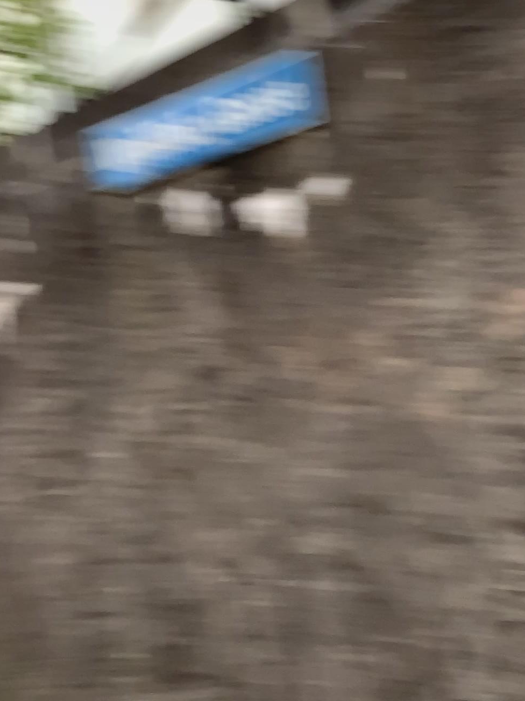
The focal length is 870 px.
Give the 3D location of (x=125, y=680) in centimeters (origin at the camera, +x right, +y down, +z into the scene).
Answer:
(-45, 108, 283)

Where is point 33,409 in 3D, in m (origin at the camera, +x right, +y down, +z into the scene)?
(-0.82, 0.21, 3.14)

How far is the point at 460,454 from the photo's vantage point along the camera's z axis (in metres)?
2.13

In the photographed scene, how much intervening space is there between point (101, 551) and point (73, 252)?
3.34 feet

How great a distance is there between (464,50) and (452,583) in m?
1.32

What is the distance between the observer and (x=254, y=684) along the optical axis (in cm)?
250

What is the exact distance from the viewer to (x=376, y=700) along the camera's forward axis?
2255 mm

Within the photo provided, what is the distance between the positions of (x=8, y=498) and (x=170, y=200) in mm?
1289

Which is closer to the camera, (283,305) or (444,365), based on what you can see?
(444,365)

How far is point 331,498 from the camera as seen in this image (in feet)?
7.73

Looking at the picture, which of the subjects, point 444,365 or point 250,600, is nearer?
point 444,365

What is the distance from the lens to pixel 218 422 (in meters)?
2.61

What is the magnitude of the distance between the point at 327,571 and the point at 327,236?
92cm

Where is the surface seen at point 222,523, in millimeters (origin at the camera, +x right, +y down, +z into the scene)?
(-119, 518, 2595)

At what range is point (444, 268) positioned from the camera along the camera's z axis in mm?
2164

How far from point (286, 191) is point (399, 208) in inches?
14.7

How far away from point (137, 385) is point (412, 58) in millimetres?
1311

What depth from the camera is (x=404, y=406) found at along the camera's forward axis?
2.23 m

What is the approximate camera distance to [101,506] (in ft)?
9.58

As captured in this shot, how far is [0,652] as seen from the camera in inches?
127
